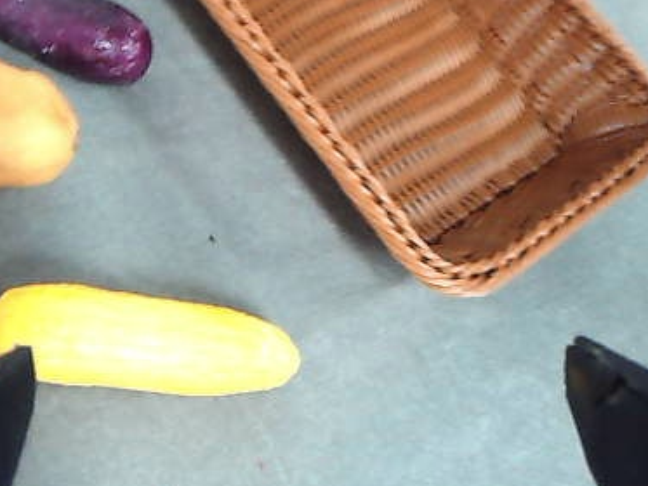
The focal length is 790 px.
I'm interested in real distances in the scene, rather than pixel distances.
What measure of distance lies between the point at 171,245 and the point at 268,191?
60 mm

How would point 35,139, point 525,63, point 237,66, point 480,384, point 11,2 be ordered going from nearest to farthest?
1. point 35,139
2. point 11,2
3. point 480,384
4. point 237,66
5. point 525,63

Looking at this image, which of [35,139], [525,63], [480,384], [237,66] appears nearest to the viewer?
[35,139]

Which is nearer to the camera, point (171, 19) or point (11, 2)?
point (11, 2)

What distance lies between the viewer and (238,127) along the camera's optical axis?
16.64 inches

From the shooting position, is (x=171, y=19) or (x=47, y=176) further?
(x=171, y=19)

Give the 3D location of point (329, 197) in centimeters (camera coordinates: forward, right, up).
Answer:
(42.3, 0.3, 2.5)

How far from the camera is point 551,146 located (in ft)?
1.546

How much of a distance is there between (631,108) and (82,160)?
29.4cm

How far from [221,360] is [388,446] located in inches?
3.89

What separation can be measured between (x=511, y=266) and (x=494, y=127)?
0.434 feet

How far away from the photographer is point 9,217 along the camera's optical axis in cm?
36.6

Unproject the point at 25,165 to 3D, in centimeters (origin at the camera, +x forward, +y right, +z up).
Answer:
(33.5, -12.8, 3.3)

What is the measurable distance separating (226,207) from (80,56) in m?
0.103

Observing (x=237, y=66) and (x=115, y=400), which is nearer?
(x=115, y=400)

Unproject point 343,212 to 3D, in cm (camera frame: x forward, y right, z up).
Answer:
(42.2, 1.0, 1.6)

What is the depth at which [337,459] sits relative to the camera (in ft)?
1.222

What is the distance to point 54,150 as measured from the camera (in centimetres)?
34.0

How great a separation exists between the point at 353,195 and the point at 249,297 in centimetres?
7.5

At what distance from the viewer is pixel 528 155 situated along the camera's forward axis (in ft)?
1.528

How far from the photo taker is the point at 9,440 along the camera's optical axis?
119mm

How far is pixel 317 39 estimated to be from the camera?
0.453 meters

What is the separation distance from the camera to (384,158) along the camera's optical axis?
0.438 meters
